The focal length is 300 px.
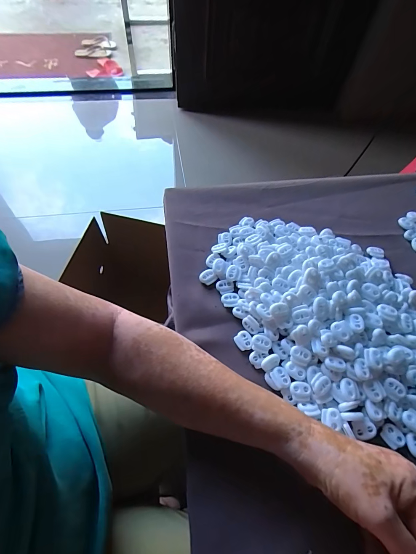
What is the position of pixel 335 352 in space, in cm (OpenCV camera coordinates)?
(13.7, 8.1, 31.8)

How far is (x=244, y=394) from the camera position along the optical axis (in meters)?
0.258

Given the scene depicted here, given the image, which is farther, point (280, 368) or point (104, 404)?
point (104, 404)

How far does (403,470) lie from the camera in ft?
0.731

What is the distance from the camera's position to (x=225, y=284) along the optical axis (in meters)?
0.372

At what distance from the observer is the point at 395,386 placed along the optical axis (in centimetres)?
30.3

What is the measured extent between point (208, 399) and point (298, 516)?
0.428 ft

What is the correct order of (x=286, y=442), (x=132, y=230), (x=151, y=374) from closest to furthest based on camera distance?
(x=286, y=442) < (x=151, y=374) < (x=132, y=230)

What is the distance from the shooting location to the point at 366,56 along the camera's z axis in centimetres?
130.8

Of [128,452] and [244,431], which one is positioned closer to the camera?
[244,431]

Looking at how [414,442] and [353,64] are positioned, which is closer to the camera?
[414,442]

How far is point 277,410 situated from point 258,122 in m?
1.739

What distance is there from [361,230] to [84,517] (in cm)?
48.7

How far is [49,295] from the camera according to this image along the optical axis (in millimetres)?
237

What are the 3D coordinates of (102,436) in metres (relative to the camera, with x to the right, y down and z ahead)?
(-0.132, 0.199, 0.371)

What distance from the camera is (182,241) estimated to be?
1.351 feet

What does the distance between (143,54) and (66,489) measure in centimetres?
277.4

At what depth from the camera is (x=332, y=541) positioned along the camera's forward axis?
0.249m

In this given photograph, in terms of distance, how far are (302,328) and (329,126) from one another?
172.0 cm

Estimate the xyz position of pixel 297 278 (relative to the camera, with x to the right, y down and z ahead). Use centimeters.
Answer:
(10.5, 0.1, 35.0)

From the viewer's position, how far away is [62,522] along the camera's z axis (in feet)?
0.905

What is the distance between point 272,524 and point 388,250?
0.350 meters

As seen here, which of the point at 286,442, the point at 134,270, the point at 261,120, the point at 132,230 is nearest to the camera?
the point at 286,442
